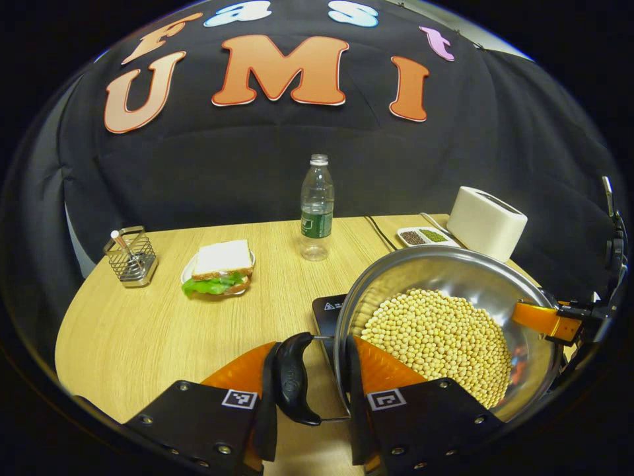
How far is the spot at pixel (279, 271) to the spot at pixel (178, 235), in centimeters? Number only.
33.1

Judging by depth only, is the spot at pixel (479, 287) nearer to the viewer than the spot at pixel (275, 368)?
no

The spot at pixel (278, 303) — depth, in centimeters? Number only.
32.5

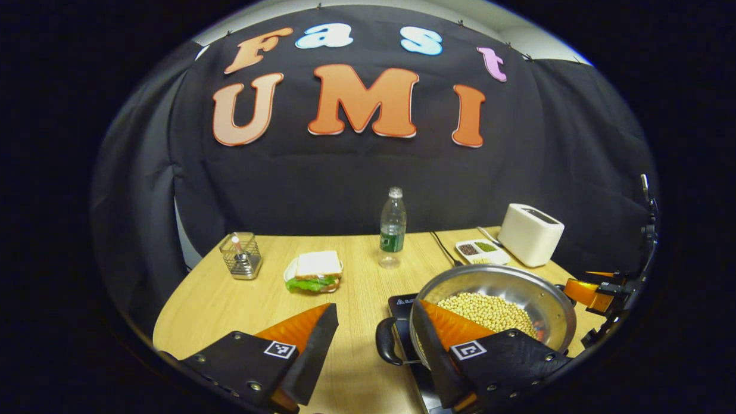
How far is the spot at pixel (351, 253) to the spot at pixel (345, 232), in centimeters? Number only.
18.5

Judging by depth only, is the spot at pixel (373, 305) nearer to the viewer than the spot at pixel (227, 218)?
yes

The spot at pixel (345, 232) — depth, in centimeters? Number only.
72.4

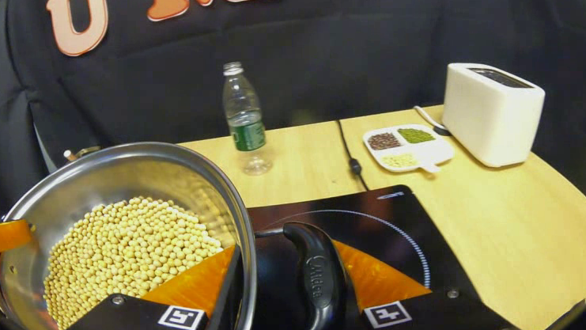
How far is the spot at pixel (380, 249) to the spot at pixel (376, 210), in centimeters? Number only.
6.5

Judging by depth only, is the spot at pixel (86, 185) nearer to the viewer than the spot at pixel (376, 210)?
yes

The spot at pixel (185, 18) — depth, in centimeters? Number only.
49.1

